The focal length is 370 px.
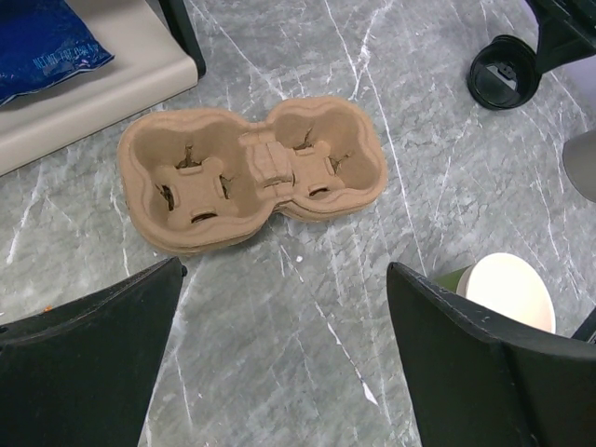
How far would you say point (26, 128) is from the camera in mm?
272

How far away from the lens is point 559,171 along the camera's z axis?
1.705ft

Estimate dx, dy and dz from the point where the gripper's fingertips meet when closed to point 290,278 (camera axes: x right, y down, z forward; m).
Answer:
(0.000, 0.032, 0.190)

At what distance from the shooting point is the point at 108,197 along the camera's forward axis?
0.304m

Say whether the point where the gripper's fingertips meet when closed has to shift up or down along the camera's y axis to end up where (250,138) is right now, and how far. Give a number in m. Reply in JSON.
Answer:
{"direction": "up", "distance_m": 0.089}

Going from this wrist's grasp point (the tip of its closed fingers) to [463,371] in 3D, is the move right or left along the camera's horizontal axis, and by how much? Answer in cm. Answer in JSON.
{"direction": "right", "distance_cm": 4.3}

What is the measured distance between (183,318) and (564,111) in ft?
2.084

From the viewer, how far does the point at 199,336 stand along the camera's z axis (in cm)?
29.9

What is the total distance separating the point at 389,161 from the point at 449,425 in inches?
14.12

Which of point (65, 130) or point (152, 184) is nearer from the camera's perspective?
point (152, 184)

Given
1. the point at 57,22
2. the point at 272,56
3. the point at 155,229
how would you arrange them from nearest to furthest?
the point at 155,229, the point at 57,22, the point at 272,56

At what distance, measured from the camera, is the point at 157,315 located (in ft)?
0.410

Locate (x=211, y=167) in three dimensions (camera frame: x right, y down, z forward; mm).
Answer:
(-72, -50, 310)

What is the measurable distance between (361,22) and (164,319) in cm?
46.5

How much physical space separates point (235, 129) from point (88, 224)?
14.1 centimetres

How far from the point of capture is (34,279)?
10.65 inches

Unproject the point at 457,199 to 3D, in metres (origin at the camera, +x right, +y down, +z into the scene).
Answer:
(0.194, -0.031, 0.438)

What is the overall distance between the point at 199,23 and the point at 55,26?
6.14 inches

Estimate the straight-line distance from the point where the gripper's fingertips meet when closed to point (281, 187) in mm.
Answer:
153

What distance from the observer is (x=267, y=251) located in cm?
33.9

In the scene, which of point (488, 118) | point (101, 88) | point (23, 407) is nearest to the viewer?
point (23, 407)

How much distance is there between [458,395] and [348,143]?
0.916 ft

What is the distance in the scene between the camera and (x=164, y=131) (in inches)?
10.57

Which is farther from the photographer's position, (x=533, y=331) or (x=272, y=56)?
(x=272, y=56)

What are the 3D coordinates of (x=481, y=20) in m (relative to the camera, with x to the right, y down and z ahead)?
(0.287, -0.319, 0.559)

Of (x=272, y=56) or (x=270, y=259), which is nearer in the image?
(x=270, y=259)

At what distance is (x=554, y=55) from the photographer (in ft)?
1.360
